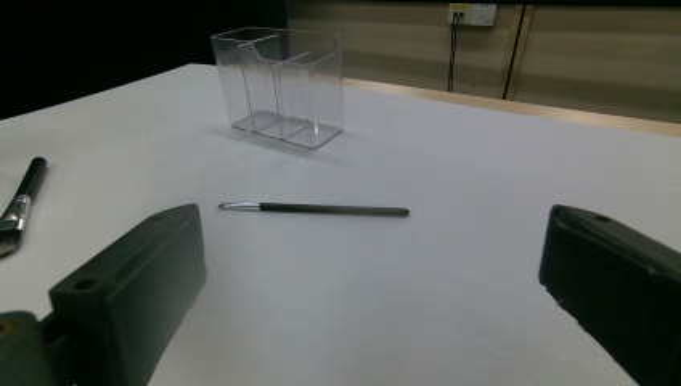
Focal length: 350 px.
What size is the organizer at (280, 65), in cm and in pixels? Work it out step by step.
Actual size ≈ 11.9 cm
Edge pixels: (277, 29), (277, 139)
Size in pixels = 139 - 29 = 110 px
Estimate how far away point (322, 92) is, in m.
0.334
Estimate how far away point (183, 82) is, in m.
0.570
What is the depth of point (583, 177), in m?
0.293
